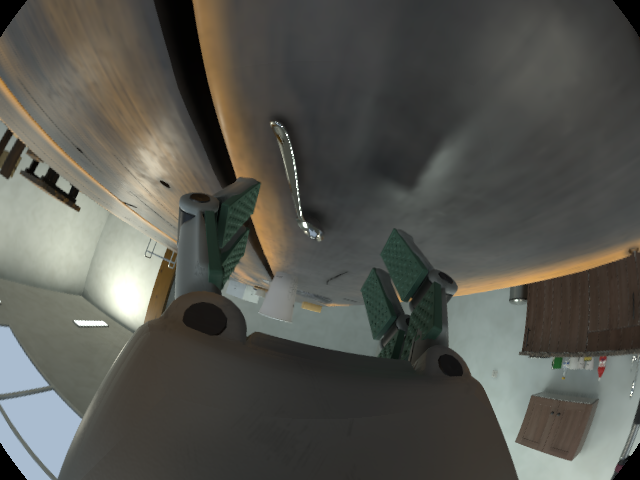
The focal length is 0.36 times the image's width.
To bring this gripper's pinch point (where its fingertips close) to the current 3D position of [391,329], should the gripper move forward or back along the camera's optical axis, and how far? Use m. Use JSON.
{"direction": "back", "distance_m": 0.021}

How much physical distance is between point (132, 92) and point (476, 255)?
0.29 meters

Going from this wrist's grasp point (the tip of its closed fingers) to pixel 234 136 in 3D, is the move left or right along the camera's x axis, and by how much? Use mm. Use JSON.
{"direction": "left", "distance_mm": 47}

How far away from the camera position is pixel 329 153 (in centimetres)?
11.5

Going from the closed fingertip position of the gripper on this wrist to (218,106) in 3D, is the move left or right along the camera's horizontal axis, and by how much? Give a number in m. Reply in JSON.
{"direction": "left", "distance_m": 0.050}

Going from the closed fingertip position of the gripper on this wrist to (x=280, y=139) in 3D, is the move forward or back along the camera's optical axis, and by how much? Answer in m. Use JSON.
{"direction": "back", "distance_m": 0.020}

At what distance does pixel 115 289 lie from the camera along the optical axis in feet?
15.78

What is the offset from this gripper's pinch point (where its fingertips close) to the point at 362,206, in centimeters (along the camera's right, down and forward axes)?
(3.3, -3.0, 2.9)

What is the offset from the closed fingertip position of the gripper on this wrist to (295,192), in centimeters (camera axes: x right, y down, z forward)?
(-1.3, -3.7, 1.6)

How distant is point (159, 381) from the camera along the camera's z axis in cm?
2.1

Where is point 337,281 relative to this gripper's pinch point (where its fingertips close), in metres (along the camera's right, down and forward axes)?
(0.040, 0.082, 0.349)

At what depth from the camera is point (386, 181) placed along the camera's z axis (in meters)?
0.12

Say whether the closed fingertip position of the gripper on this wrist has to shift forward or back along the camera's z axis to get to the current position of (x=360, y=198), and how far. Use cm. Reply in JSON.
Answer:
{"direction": "forward", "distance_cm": 2.0}

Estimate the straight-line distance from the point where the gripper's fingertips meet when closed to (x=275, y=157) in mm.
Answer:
61

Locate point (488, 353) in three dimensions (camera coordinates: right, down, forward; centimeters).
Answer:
(214.6, 144.6, 209.6)

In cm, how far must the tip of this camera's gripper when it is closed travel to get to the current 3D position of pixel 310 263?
25.3

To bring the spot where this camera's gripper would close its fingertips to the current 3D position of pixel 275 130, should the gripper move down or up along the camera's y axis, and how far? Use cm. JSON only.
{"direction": "up", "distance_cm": 6.0}

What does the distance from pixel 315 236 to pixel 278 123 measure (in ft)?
0.45

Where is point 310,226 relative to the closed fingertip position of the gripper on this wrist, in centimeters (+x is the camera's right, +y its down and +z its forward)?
(-0.6, -1.9, 8.5)

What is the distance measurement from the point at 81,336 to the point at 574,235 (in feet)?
20.23
